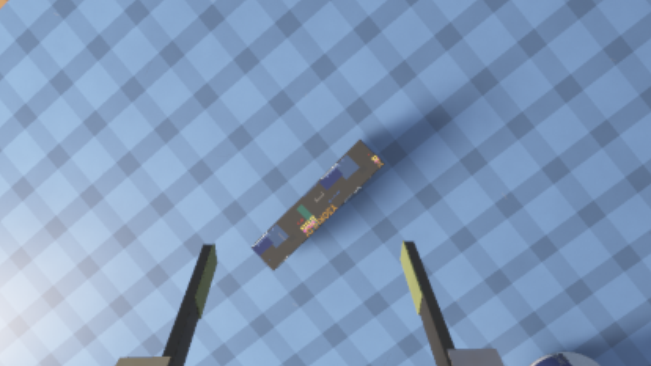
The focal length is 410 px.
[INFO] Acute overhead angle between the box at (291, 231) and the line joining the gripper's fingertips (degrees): 45
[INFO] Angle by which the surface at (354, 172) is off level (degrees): 0
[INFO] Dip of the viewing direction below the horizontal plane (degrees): 82
